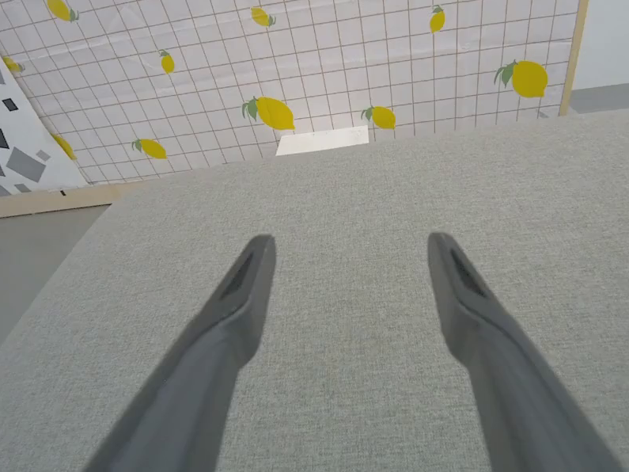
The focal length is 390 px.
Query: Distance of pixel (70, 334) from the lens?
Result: 306 mm
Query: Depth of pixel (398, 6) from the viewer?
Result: 745 mm
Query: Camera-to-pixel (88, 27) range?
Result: 815 mm
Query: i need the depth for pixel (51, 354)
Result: 298 mm
